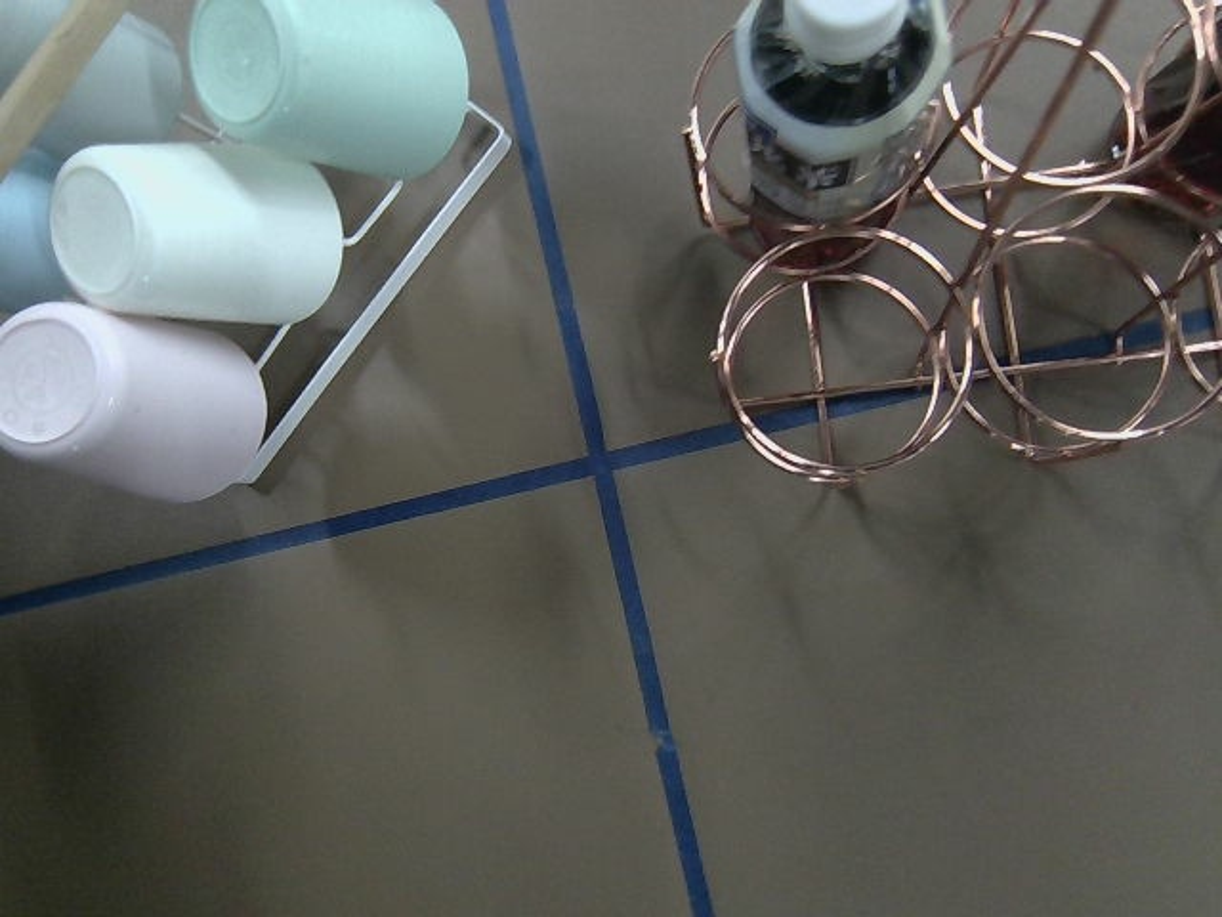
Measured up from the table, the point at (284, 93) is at 16cm.
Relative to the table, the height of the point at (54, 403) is 16cm.
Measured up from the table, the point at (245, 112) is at 15cm.
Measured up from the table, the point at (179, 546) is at 0cm.
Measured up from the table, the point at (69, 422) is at 16cm.
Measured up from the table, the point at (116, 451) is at 15cm.
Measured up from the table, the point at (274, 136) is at 15cm.
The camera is 43cm above the table.
